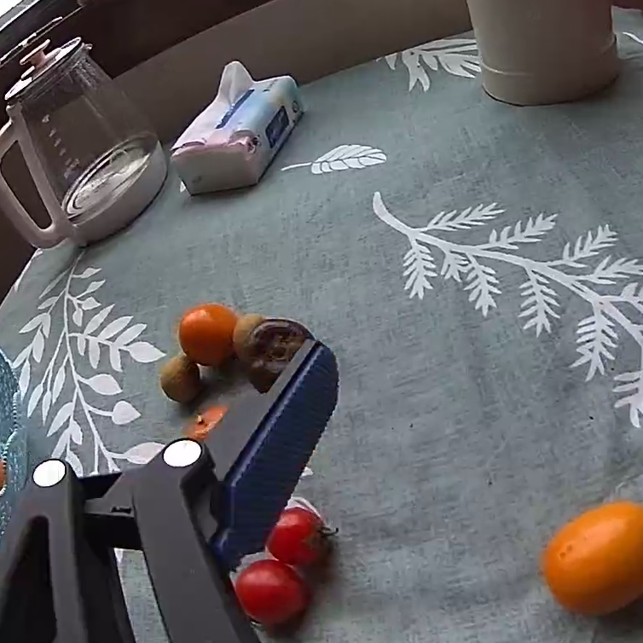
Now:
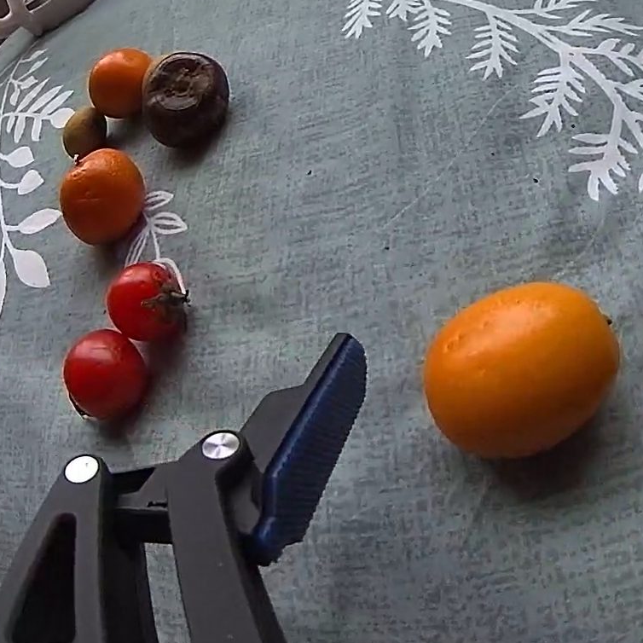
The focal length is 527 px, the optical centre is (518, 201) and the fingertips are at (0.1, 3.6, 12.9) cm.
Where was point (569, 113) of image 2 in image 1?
[608, 358]
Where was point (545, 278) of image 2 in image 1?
[611, 491]
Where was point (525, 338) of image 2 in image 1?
[610, 540]
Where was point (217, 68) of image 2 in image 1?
[305, 333]
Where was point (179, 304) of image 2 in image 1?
[328, 537]
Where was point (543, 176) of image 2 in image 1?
[597, 413]
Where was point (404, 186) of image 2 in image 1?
[492, 433]
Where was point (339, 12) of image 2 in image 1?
[397, 270]
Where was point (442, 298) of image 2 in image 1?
[539, 513]
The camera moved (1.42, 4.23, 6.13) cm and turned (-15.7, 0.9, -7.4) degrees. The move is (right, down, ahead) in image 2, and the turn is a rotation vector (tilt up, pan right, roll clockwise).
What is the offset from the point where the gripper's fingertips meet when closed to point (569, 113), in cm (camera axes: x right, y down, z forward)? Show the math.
Match in image 1: (608, 358)
Lens distortion: too large to triangulate
Depth ≈ 18.4 cm
Right of the camera = (x - centre x) · depth / focal length = (569 - 518) · 18.4 / 527 = 1.8 cm
Down from the camera = (y - centre y) · depth / focal length = (113 - 201) · 18.4 / 527 = -3.1 cm
From the fingertips = (right, down, depth) - fingertips = (1.8, -3.1, 18.4) - (0.1, 3.6, 12.9) = (1.7, -6.7, 5.5) cm
Would closing now pinch that exact spot? no
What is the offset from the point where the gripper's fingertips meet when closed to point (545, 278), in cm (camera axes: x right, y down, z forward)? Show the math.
Match in image 1: (611, 491)
Lens distortion: too large to triangulate
Depth ≈ 14.8 cm
Right of the camera = (x - centre x) · depth / focal length = (545 - 518) · 14.8 / 527 = 0.8 cm
Down from the camera = (y - centre y) · depth / focal length = (278 - 201) · 14.8 / 527 = 2.2 cm
From the fingertips = (right, down, depth) - fingertips = (0.8, 2.2, 14.8) - (0.1, 3.6, 12.9) = (0.7, -1.4, 1.9) cm
Would closing now pinch that exact spot? no
